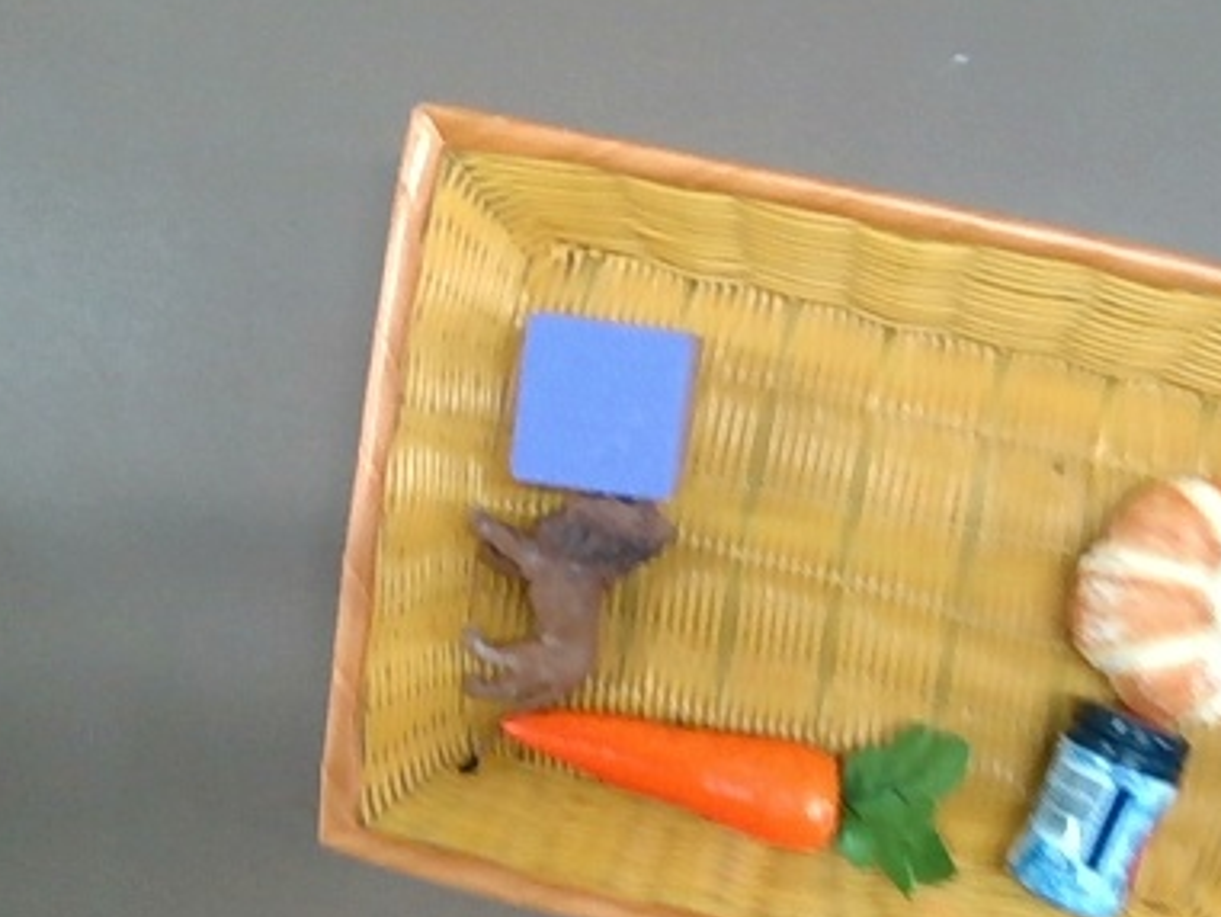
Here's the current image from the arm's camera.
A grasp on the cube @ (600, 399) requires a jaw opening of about 0.062 m.
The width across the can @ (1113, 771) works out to 0.043 m.
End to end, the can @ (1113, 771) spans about 0.077 m.
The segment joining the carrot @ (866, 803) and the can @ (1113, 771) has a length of 0.097 m.
